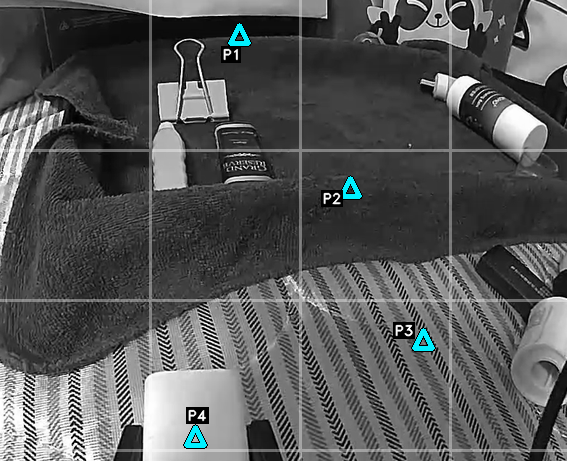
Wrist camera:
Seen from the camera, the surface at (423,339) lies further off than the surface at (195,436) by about 2.5 inches.
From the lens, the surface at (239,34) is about 12.6 inches away.
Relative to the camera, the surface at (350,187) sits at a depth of 6.4 inches.
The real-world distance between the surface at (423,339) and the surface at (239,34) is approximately 10.4 inches.
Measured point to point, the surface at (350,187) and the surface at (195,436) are 4.1 inches apart.
